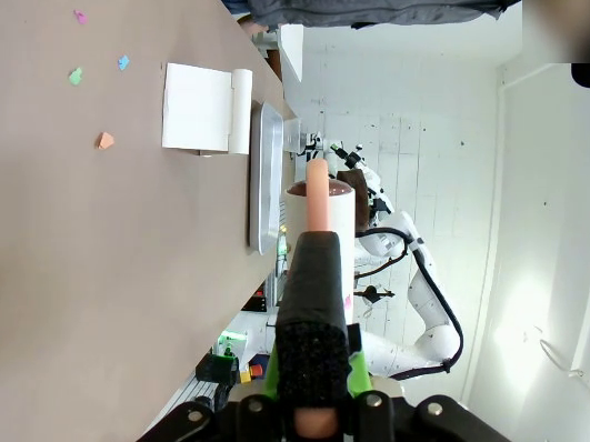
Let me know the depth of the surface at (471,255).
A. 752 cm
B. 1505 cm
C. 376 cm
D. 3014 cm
C. 376 cm
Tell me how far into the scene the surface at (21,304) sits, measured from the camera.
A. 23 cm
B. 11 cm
A. 23 cm
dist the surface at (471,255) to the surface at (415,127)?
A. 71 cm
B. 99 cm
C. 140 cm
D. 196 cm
C. 140 cm
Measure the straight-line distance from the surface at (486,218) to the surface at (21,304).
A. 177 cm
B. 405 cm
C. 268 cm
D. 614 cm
B. 405 cm
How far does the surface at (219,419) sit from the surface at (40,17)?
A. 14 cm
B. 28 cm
B. 28 cm
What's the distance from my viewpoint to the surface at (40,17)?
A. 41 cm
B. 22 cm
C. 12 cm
B. 22 cm
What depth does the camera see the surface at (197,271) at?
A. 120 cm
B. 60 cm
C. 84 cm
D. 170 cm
B. 60 cm
